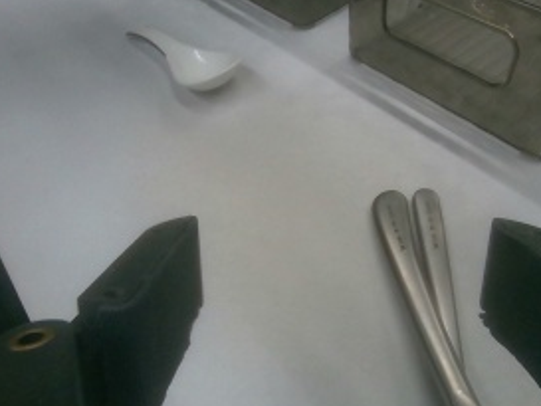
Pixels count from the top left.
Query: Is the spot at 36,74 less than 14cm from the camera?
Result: no
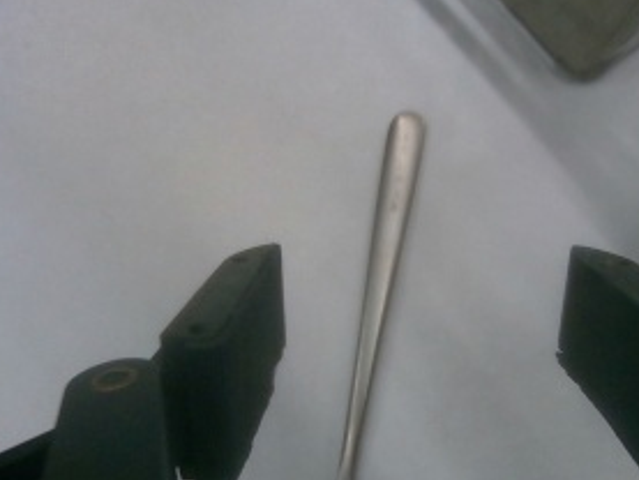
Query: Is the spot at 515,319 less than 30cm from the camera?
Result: yes
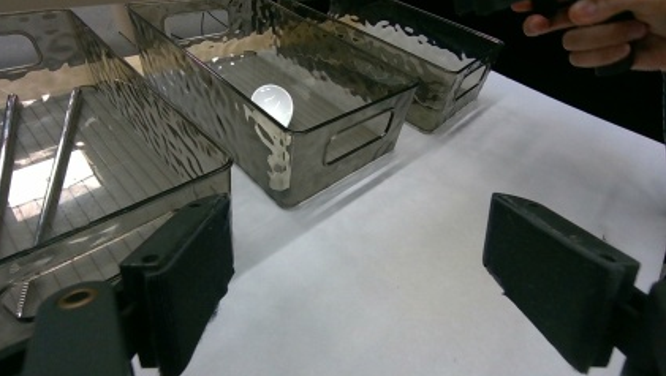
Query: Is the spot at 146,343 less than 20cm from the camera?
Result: yes
